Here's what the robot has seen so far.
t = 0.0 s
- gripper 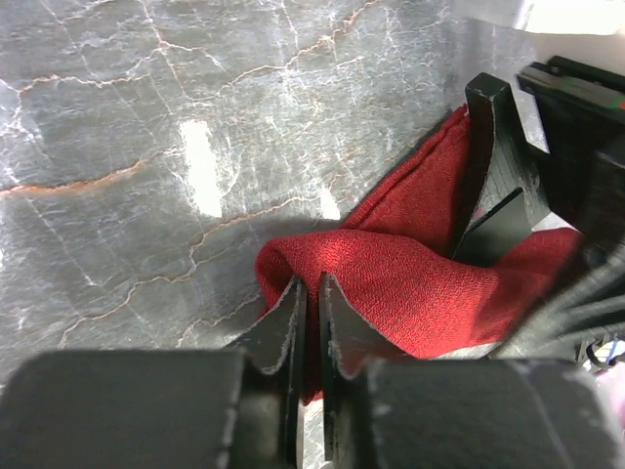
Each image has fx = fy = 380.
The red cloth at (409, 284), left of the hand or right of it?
right
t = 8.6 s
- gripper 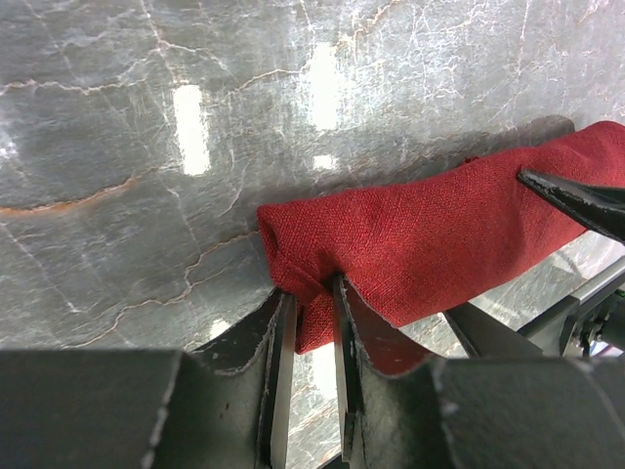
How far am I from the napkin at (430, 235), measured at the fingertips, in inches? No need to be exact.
2 inches
